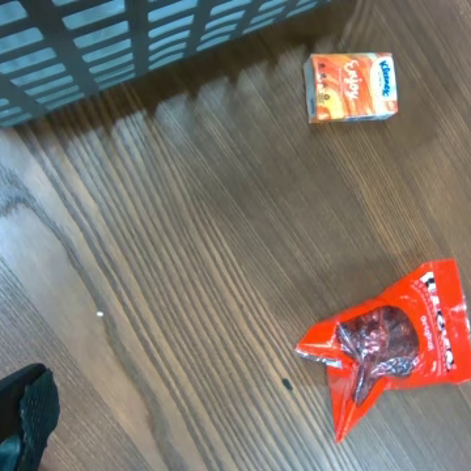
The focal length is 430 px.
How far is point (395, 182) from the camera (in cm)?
38.7
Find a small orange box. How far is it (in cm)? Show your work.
Pixel: (351, 79)
Endpoints: (307, 88), (396, 84)
Span in the image = sqrt((396 - 307)**2 + (88 - 84)**2) = 89 px
Real span ~ 7.6 cm
Distance = focal length * real span / span in the image = 430 * 7.6 / 89 = 36.7 cm
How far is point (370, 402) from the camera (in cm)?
34.6
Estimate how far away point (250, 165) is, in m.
0.357
